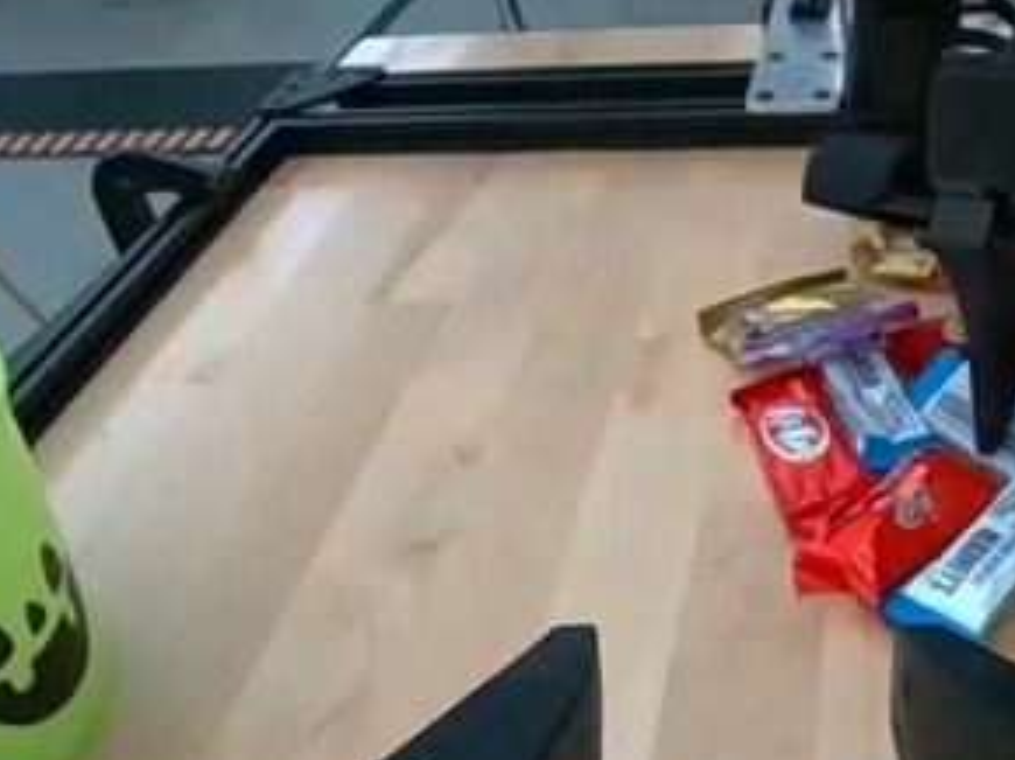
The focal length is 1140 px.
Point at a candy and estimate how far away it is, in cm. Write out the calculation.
Position in the image: (887, 537)
Endpoints: (865, 496), (919, 565)
Apparent size = √((919 - 865)² + (565 - 496)²) = 88 px
Physical size ≈ 2.9 cm
Depth = focal length · physical size / apparent size = 1140 · 2.9 / 88 = 37.6 cm
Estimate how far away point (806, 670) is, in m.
0.36
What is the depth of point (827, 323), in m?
0.47
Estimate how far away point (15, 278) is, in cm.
239.8
